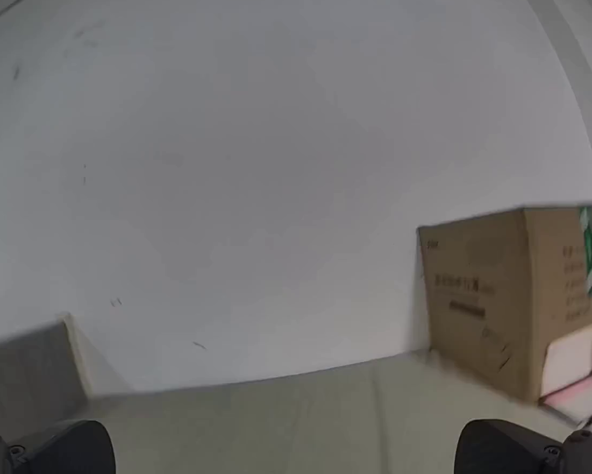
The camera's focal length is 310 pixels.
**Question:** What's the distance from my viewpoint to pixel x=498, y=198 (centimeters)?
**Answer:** 118.1 centimeters

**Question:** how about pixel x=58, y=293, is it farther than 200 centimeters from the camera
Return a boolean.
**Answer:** false

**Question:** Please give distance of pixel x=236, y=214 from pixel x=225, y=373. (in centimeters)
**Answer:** 62.8 centimeters

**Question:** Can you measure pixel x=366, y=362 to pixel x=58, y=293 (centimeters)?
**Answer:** 139.7 centimeters

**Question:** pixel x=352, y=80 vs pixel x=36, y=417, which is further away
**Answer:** pixel x=352, y=80

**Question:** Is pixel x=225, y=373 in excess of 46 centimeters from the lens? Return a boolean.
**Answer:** true

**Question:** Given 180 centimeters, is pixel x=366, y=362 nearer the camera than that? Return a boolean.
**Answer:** true

